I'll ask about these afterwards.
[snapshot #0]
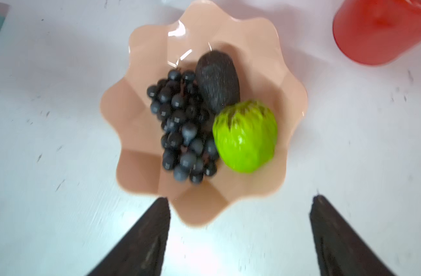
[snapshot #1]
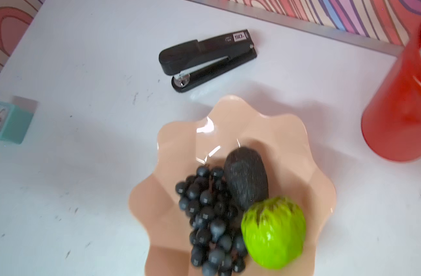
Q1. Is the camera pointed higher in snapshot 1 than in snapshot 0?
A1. yes

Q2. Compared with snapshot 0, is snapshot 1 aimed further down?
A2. no

